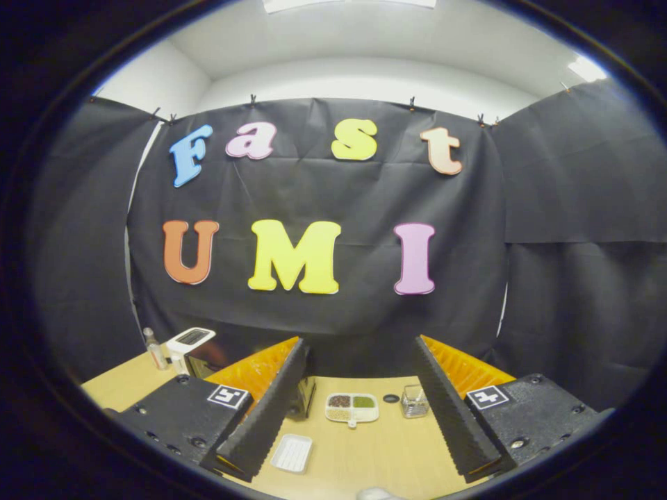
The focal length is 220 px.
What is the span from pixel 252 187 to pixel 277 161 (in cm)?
16.0

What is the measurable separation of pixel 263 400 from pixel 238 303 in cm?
85.0

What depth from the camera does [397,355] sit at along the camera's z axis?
0.772m

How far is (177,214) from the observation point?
2.782 ft

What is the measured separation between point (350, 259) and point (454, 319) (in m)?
0.506

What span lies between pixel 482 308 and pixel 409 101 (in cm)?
117.9

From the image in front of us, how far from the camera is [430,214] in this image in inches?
31.51

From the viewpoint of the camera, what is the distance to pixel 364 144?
32.76 inches

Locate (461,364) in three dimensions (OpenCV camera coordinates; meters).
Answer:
(0.067, 0.072, 0.090)

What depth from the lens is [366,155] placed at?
32.76 inches

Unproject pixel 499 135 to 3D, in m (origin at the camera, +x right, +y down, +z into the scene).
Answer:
(0.805, -0.683, 0.741)

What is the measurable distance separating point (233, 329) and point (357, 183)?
84.3 centimetres

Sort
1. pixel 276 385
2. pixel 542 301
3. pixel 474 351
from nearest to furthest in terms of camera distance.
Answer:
pixel 276 385 < pixel 542 301 < pixel 474 351

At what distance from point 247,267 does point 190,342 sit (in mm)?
418

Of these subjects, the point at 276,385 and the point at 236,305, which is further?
the point at 236,305

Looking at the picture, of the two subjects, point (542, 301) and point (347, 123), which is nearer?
point (542, 301)

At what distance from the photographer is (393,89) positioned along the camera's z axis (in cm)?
82.9

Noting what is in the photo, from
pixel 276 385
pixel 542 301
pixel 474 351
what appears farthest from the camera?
pixel 474 351

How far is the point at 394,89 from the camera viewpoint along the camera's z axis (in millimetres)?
829

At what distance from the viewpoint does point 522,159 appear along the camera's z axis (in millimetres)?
622

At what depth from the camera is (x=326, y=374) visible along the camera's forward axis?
76.9 cm

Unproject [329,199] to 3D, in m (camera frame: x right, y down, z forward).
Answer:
(-0.018, -0.223, 0.850)

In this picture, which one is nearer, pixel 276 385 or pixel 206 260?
pixel 276 385
